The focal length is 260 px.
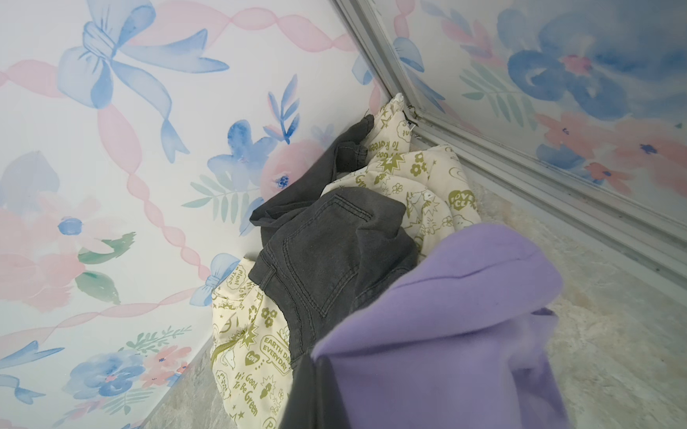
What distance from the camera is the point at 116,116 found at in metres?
0.31

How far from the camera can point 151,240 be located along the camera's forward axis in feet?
1.38

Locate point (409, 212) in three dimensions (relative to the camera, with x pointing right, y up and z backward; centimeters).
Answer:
(8.3, 0.1, -35.8)

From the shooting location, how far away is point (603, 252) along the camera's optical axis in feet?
0.99

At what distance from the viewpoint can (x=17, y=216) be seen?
11.92 inches

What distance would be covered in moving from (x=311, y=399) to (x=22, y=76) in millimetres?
427

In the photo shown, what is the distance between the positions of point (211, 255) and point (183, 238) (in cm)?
6.9

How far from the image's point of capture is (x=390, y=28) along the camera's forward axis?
1.299ft

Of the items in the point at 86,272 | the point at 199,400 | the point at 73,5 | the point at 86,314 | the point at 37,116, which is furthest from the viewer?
the point at 199,400

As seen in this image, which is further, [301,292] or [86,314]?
[86,314]

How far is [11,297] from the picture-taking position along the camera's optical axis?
0.34 m

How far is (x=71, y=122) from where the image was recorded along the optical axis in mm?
291

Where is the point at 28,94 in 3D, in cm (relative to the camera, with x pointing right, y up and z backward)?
(-35.3, 12.8, -25.9)

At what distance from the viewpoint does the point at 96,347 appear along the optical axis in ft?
1.52

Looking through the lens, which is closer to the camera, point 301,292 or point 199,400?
point 301,292

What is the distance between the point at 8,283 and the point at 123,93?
32.5 centimetres

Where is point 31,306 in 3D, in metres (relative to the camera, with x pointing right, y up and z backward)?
(-0.502, -0.138, -0.364)

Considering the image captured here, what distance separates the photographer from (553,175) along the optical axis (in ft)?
1.28

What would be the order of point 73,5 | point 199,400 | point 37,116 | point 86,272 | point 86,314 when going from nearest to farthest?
1. point 73,5
2. point 37,116
3. point 86,272
4. point 86,314
5. point 199,400

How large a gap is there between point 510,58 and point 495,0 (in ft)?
0.20

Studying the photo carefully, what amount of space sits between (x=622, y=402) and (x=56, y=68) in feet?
2.10

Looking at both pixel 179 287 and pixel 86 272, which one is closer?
pixel 86 272

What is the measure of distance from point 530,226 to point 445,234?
0.11 meters
